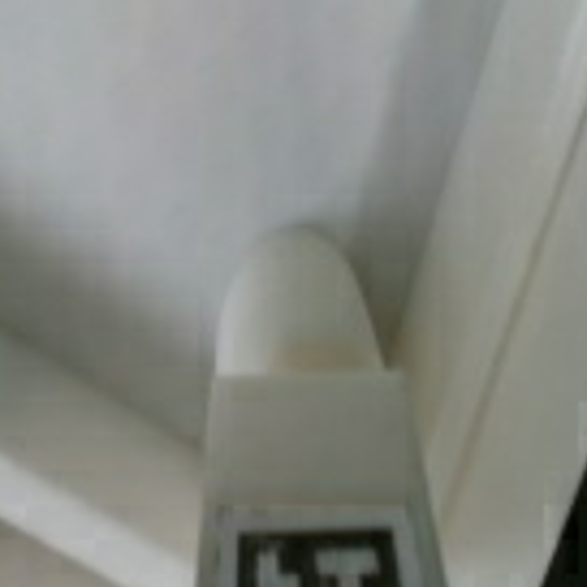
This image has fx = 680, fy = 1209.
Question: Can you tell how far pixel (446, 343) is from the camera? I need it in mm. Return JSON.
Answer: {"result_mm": 126}

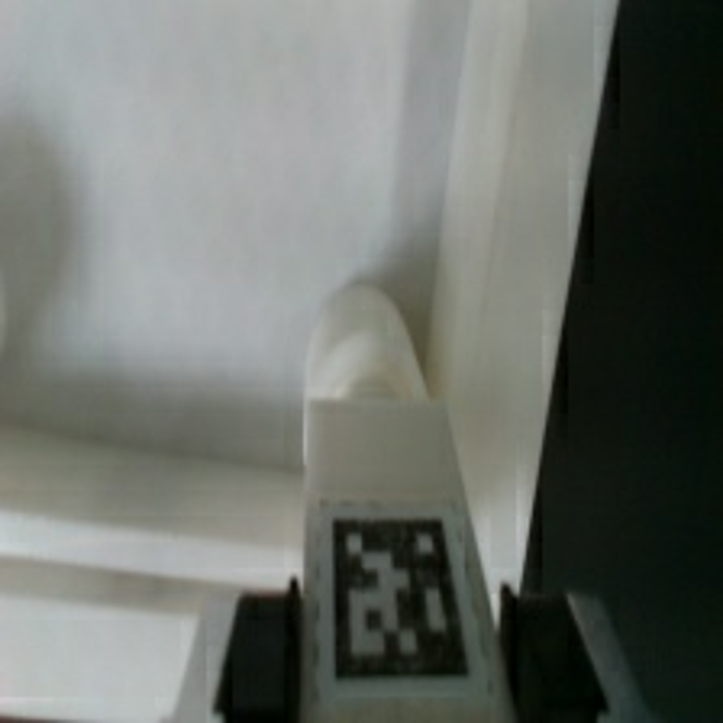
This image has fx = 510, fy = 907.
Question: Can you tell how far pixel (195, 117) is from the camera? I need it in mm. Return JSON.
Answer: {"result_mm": 132}

